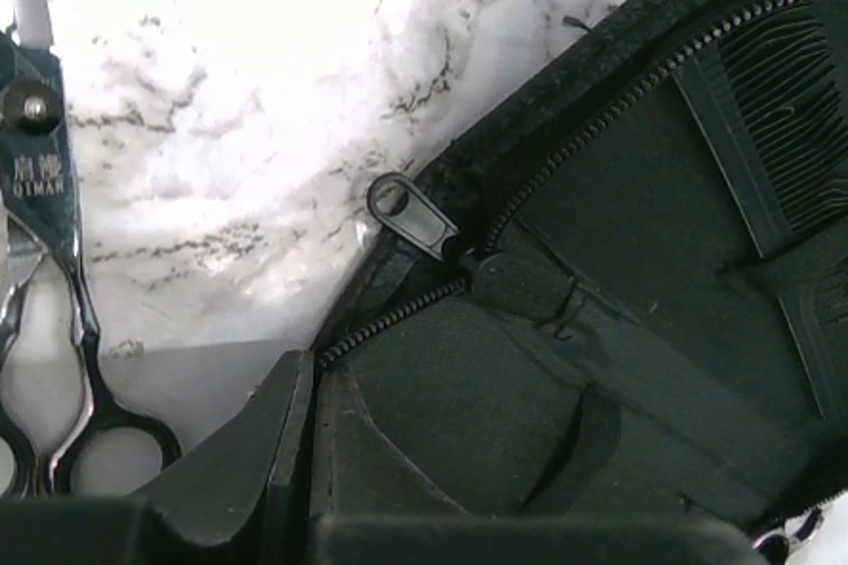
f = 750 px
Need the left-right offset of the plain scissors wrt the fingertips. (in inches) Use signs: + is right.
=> -1.6
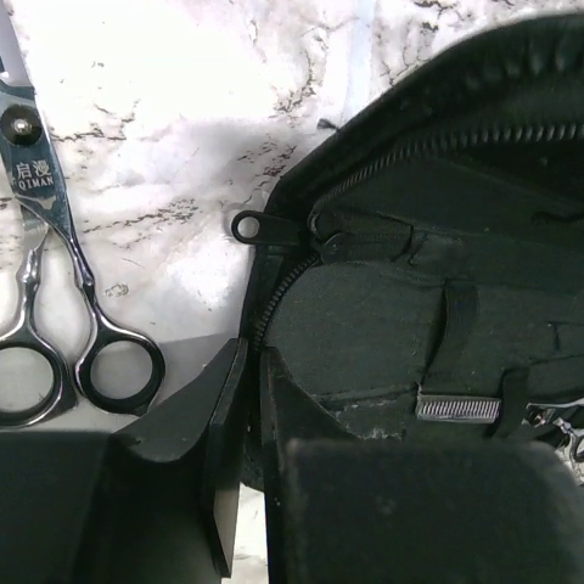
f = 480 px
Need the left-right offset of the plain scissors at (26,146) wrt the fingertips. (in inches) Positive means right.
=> -1.9
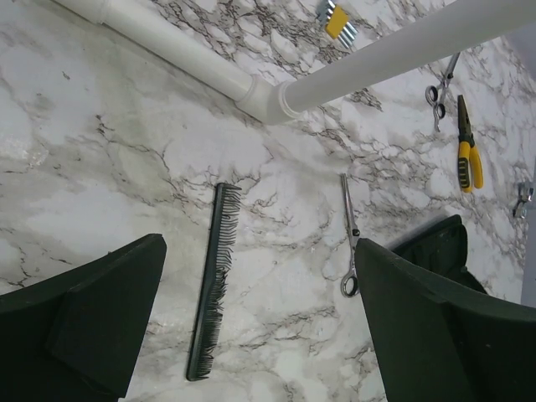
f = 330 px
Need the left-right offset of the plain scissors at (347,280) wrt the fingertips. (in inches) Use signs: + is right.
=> 3.8
